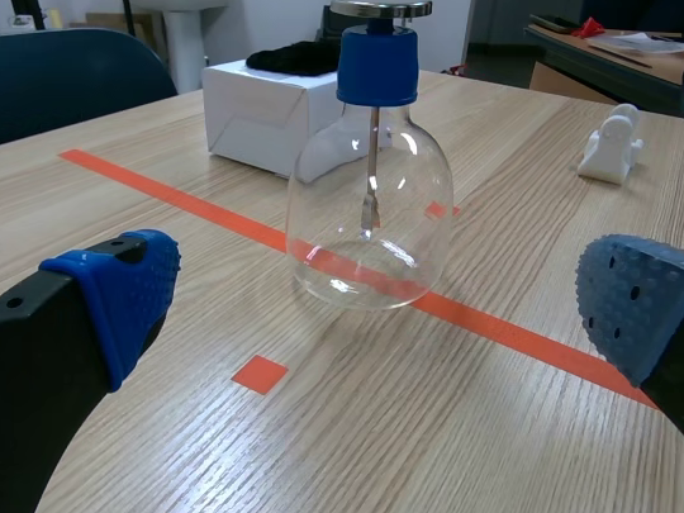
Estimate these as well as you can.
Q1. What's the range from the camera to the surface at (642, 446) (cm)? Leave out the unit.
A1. 21.5

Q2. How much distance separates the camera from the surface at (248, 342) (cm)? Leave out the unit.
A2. 25.5

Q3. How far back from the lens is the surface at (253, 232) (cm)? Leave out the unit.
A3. 34.9

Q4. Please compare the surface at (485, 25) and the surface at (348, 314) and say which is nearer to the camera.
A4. surface at (348, 314)

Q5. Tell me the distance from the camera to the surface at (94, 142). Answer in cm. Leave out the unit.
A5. 47.8

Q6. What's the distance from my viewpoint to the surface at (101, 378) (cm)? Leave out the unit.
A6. 8.9

